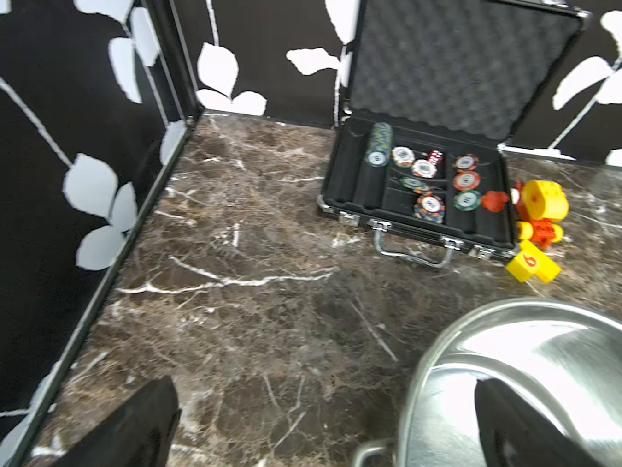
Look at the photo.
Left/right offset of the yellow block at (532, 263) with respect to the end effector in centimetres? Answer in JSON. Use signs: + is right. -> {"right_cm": 29.1}
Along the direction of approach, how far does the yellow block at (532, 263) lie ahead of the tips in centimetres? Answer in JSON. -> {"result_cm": 29.4}
